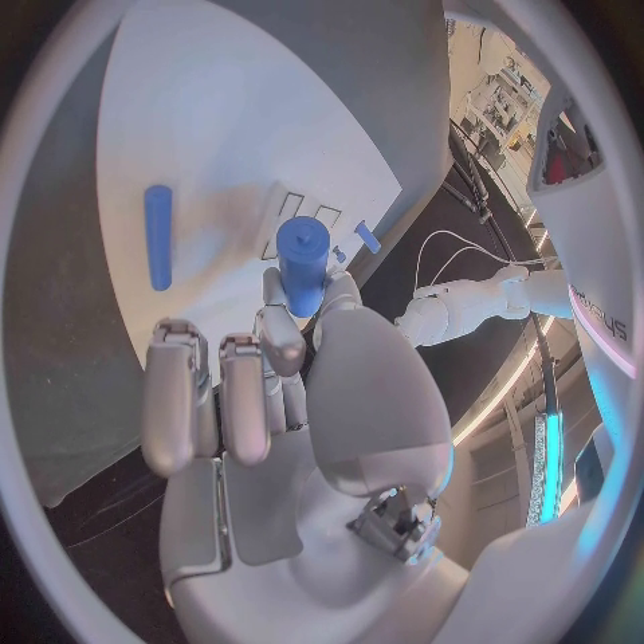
distance camera pixel column 230, row 269
Reply in plain English.
Around 0.147 m.

Check whether pixel column 467, row 213 lies at a greater depth than pixel column 442, row 156.
Yep.

Which one is more in the foreground, pixel column 203, row 238 or pixel column 439, row 248? Reply in plain English.
It's pixel column 203, row 238.

Compute the depth of pixel column 420, row 141 in camera coordinates. Reply in plain English.
Depth: 0.202 m.

What's the z-distance of pixel column 222, row 252 from the camera? Reply in plain English.
0.127 m or so.

